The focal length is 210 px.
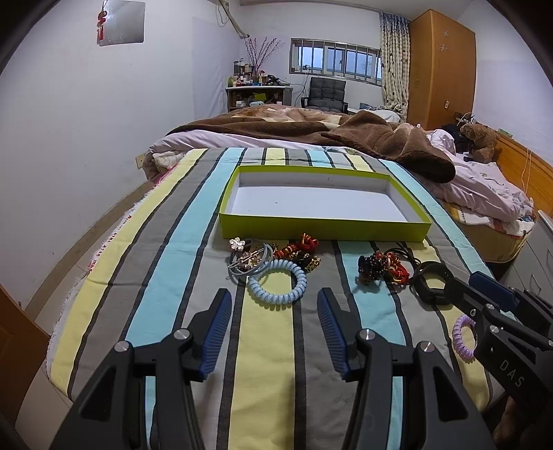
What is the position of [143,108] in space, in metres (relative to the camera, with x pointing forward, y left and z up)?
(1.090, 0.922, 0.921)

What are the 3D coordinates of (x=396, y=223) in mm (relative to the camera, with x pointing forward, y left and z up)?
(230, -152, 18)

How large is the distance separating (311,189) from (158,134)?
5.130ft

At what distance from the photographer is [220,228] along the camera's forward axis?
26.4 centimetres

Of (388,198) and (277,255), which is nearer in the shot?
(277,255)

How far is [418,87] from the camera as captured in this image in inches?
56.22

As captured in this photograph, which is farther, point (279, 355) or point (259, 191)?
point (259, 191)

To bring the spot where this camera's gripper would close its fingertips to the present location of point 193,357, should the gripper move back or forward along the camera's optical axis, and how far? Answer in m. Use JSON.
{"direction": "back", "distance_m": 0.063}

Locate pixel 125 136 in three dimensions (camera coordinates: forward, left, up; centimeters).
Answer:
(103.8, 97.4, 67.4)

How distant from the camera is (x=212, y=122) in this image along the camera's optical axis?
789 mm

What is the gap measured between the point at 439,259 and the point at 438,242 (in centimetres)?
4.1

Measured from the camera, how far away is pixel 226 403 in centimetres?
11.3

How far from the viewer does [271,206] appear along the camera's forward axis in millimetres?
300

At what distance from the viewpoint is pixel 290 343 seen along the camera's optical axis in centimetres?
15.4

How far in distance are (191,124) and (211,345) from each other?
0.893m

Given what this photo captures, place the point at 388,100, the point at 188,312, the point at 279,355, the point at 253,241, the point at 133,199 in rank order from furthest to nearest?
the point at 388,100 > the point at 133,199 > the point at 253,241 > the point at 188,312 > the point at 279,355

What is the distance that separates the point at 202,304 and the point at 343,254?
159 mm

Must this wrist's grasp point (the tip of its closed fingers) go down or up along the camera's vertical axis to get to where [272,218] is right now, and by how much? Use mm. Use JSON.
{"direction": "up", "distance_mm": 56}

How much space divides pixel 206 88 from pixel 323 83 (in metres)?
1.390

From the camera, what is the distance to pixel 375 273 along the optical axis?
0.626ft

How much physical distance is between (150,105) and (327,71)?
2185 mm

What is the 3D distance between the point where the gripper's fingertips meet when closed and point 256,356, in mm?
58

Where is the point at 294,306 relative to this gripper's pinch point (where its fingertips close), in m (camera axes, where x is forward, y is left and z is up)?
(0.052, -0.020, -0.026)

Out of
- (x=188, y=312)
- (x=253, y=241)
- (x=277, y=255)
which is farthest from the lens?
(x=253, y=241)

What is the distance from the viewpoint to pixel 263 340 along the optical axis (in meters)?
0.156

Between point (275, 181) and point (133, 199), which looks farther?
point (133, 199)

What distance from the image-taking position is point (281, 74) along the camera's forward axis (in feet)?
7.125
